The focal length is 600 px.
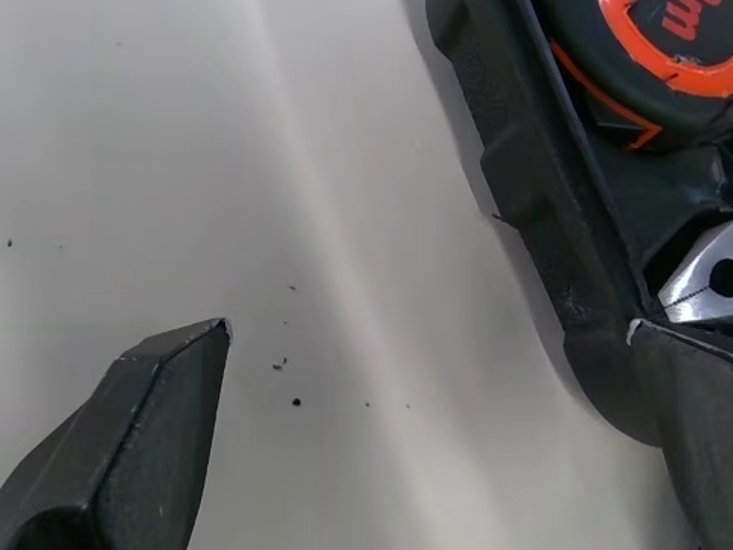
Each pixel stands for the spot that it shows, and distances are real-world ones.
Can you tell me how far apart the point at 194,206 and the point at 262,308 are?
2.4 centimetres

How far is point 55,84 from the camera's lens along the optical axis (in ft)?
0.384

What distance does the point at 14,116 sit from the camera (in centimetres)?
11.3

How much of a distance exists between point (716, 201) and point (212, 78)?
0.355 ft

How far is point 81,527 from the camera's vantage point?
2.27 inches

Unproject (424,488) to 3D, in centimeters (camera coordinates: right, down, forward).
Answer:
(1.2, 4.3, 11.9)

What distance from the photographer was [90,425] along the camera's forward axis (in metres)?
0.067

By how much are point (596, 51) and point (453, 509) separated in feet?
0.308

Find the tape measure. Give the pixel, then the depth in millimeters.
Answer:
(674, 11), 118 millimeters

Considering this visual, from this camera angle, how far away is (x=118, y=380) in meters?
0.074

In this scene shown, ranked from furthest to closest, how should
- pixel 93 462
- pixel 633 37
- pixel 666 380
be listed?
pixel 633 37, pixel 666 380, pixel 93 462

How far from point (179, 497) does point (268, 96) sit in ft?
0.278

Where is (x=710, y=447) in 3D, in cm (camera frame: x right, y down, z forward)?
(4.6, 2.3, 7.7)

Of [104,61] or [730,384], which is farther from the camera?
[104,61]

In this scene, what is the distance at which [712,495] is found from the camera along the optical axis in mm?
76

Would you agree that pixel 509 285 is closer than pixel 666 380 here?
No

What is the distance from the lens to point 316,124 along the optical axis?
0.430ft

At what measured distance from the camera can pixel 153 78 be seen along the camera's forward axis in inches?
4.84
